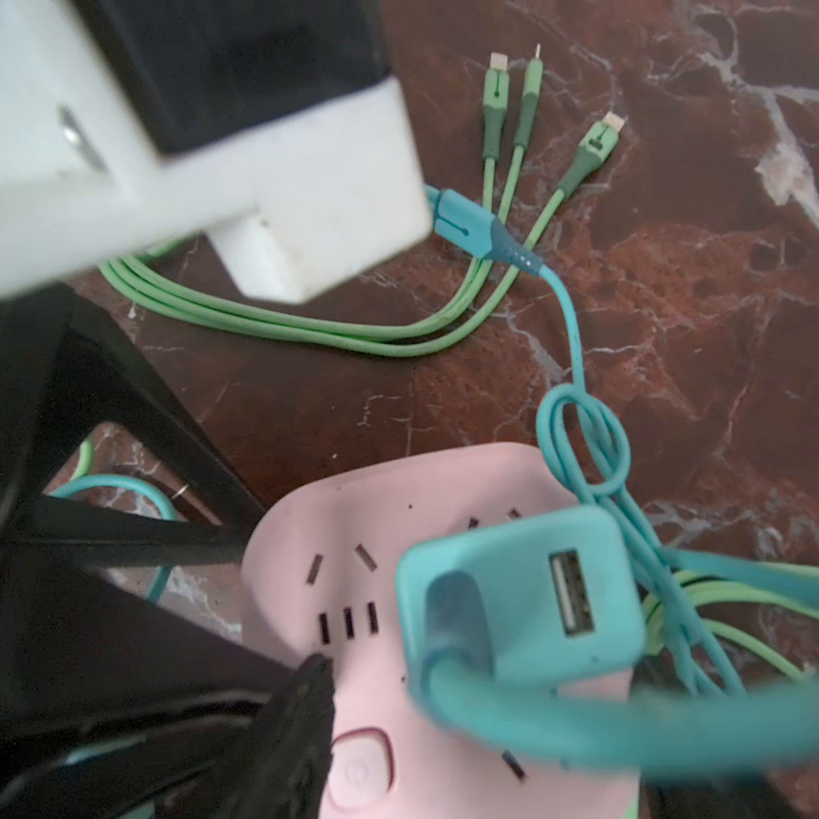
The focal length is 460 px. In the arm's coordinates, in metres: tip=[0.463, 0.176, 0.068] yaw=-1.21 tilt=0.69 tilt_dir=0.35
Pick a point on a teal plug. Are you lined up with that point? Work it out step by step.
Teal plug: at (519, 602)
Spot straight below the gripper: (469, 620)
Gap right in the picture ≈ 0.007 m
Gap up in the picture ≈ 0.016 m
Picture right, in the arm's axes = (cos(yaw), sin(yaw)) = (cos(-1.21), sin(-1.21)) = (0.353, -0.936)
Picture up, in the arm's axes = (-sin(yaw), cos(yaw)) = (0.936, 0.353)
Move = gap right * picture right + gap up * picture up = 0.007 * (0.353, -0.936) + 0.016 * (0.936, 0.353) = (0.017, -0.001) m
Goal = tip + move = (0.463, 0.176) + (0.017, -0.001) = (0.480, 0.175) m
Length of the move = sqrt(0.017^2 + (-0.001)^2) = 0.017 m
Lined up (within 0.02 m)? 0.017 < 0.02, so yes
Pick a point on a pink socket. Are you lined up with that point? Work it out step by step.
Pink socket: at (377, 509)
Spot straight below the gripper: (469, 620)
Gap right in the picture ≈ -0.025 m
Gap up in the picture ≈ 0.032 m
Picture right, in the arm's axes = (cos(yaw), sin(yaw)) = (cos(-1.21), sin(-1.21)) = (0.353, -0.936)
Picture up, in the arm's axes = (-sin(yaw), cos(yaw)) = (0.936, 0.353)
Move = gap right * picture right + gap up * picture up = -0.025 * (0.353, -0.936) + 0.032 * (0.936, 0.353) = (0.021, 0.035) m
Goal = tip + move = (0.463, 0.176) + (0.021, 0.035) = (0.484, 0.211) m
Length of the move = sqrt(0.021^2 + 0.035^2) = 0.041 m
Lined up (within 0.02 m)? 0.041 >= 0.02, so no
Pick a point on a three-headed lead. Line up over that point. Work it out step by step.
Three-headed lead: at (495, 93)
Spot straight below the gripper: (469, 620)
Gap right in the picture ≈ 0.010 m
Gap up in the picture ≈ 0.176 m
Picture right, in the arm's axes = (cos(yaw), sin(yaw)) = (cos(-1.21), sin(-1.21)) = (0.353, -0.936)
Picture up, in the arm's axes = (-sin(yaw), cos(yaw)) = (0.936, 0.353)
Move = gap right * picture right + gap up * picture up = 0.010 * (0.353, -0.936) + 0.176 * (0.936, 0.353) = (0.168, 0.053) m
Goal = tip + move = (0.463, 0.176) + (0.168, 0.053) = (0.631, 0.229) m
Length of the move = sqrt(0.168^2 + 0.053^2) = 0.176 m
Lined up before the move (within 0.02 m)? 0.176 >= 0.02, so no
